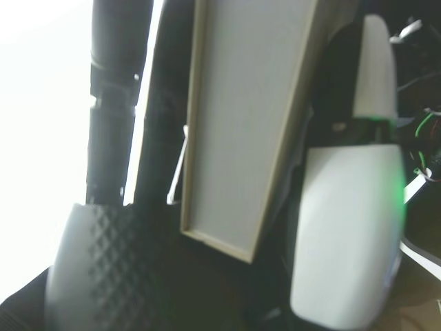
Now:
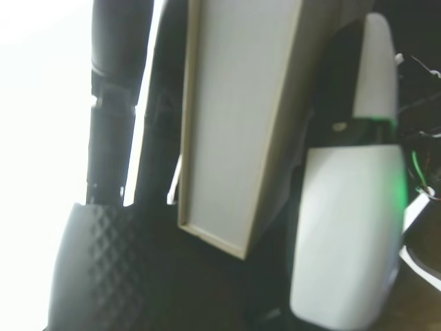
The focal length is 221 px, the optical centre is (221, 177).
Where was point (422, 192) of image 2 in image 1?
[419, 173]
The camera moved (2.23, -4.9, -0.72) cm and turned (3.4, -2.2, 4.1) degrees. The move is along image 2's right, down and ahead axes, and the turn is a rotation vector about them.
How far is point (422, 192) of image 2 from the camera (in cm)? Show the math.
In image 1: (419, 173)
Lens distortion: too large to triangulate
Depth ≈ 47.9 cm
